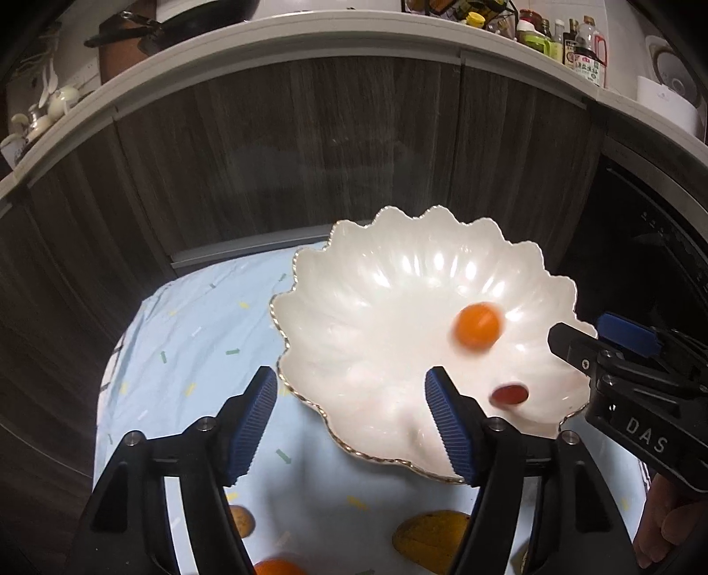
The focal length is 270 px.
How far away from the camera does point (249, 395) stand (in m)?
0.09

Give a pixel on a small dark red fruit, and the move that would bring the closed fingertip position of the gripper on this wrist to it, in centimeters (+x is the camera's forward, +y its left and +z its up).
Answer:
[509,393], offset (5.2, -12.8, -4.0)

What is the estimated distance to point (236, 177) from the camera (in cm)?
39.5

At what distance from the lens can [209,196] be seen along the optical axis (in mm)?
407

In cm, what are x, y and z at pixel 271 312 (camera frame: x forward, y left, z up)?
(20.1, 6.0, -0.9)

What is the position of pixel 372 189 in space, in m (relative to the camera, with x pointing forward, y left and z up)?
(0.457, -0.040, 0.198)

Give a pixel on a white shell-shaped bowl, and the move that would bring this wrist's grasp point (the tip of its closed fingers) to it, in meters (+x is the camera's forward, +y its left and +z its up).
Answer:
(363, 283), offset (0.159, -0.014, 0.053)

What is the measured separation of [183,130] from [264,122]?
0.454ft

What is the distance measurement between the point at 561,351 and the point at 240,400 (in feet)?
0.53

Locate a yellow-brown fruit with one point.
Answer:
(431, 534)

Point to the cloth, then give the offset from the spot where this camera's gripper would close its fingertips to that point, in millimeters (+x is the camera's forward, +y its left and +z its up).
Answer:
(199, 335), offset (137, 168, -4)

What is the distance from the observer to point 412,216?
50.7 centimetres

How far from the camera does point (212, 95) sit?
0.28 meters

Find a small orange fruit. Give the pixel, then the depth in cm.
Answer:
(478,326), 21.8 cm

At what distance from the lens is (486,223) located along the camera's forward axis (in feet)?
0.92

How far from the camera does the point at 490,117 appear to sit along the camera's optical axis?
0.36 m

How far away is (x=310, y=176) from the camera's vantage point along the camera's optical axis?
1.384 feet

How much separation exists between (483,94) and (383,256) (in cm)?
36.6

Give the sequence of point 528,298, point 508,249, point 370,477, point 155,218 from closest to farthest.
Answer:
point 370,477 → point 528,298 → point 508,249 → point 155,218

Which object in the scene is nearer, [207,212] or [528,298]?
[528,298]

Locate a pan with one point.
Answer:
(176, 22)

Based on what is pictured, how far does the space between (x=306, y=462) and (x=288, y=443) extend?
2.2 centimetres

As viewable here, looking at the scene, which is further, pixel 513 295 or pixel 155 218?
pixel 155 218
